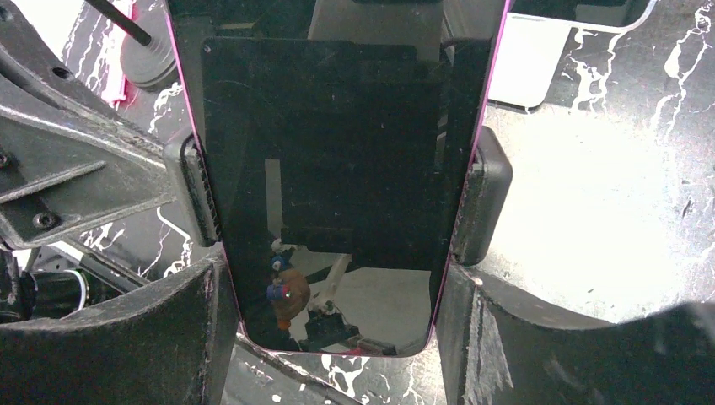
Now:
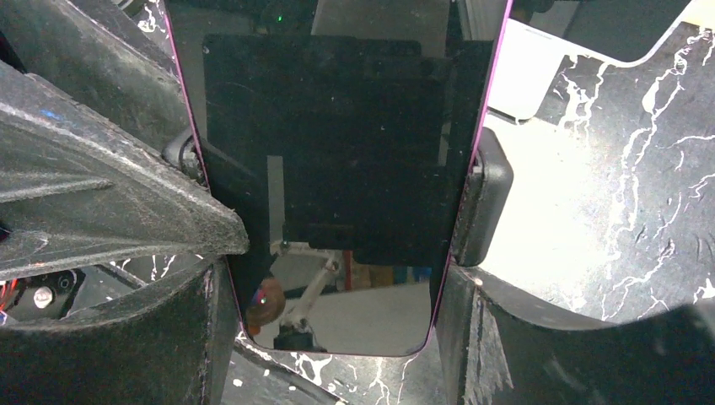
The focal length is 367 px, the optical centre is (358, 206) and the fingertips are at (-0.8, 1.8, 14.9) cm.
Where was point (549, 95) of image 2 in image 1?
[557, 79]
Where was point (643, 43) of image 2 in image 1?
[636, 3]
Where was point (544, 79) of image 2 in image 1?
[550, 65]
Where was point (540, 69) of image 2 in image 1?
[544, 55]
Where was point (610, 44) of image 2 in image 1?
[604, 13]
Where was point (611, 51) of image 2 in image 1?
[606, 20]
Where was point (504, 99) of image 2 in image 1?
[509, 90]
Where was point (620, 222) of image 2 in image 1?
[659, 197]
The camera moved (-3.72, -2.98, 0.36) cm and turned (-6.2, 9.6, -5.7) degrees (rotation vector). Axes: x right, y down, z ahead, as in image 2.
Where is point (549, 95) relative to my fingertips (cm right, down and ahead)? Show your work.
Same point in image 1: (557, 79)
Lens distortion: small
Without the rotation = (557, 79) rotated by (6.2, -9.6, 5.7) degrees = (502, 61)
Parallax in x = 502 - 549 = -47 px
Pixels from centre = 502 - 358 = 144 px
Depth = (focal length · move right - pixels from centre · move ahead) / parallax = (367 · (-3.72) - 144 · 0.36) / (-47) = (-1365.24 - 51.84) / (-47) = -1417.08 / (-47) = 30.2 cm
Right of the camera ≈ 15.9 cm
Down from the camera ≈ -9.2 cm
Offset = (right, down, depth) - fingertips = (15.9, -9.2, 30.2) - (-0.8, 1.8, 14.9) = (16.7, -11.0, 15.3) cm
Is that point where the fingertips would close? no
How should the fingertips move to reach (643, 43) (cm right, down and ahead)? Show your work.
Same point in image 1: (636, 3)
Lens distortion: small
Without the rotation = (636, 3) rotated by (6.2, -9.6, 5.7) degrees = (581, -1)
Parallax in x = 581 - 643 = -62 px
Pixels from centre = 581 - 358 = 223 px
Depth = (focal length · move right - pixels from centre · move ahead) / parallax = (367 · (-3.72) - 223 · 0.36) / (-62) = (-1365.24 - 80.28) / (-62) = -1445.52 / (-62) = 23.3 cm
Right of the camera ≈ 18.4 cm
Down from the camera ≈ -10.5 cm
Offset = (right, down, depth) - fingertips = (18.4, -10.5, 23.3) - (-0.8, 1.8, 14.9) = (19.2, -12.3, 8.4) cm
Is that point where the fingertips would close? no
